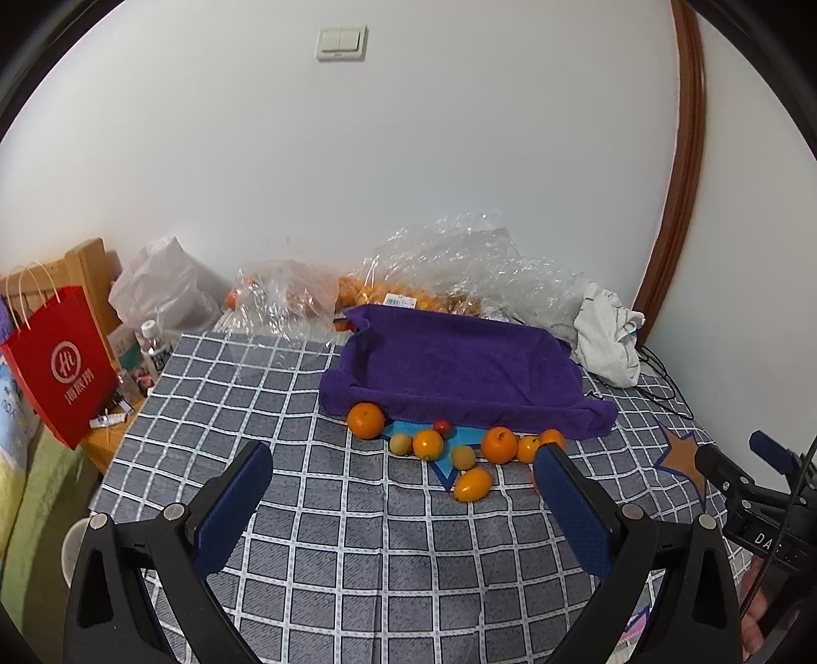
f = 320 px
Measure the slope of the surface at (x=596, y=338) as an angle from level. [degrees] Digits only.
63
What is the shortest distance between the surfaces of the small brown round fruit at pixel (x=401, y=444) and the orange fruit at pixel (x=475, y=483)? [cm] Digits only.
6.1
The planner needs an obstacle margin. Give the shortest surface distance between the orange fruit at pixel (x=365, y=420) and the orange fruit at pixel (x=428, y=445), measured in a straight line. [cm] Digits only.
3.8
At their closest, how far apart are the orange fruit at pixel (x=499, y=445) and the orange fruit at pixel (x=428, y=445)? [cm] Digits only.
4.4
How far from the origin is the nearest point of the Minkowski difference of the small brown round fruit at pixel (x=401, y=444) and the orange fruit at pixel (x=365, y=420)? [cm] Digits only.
1.7
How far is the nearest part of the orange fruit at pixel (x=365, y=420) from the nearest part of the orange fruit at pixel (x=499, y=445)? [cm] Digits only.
11.0
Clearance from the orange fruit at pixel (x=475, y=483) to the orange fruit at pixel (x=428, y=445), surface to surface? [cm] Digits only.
3.5
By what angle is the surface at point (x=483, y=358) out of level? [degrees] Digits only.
2
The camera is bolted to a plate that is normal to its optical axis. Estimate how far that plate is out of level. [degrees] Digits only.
57
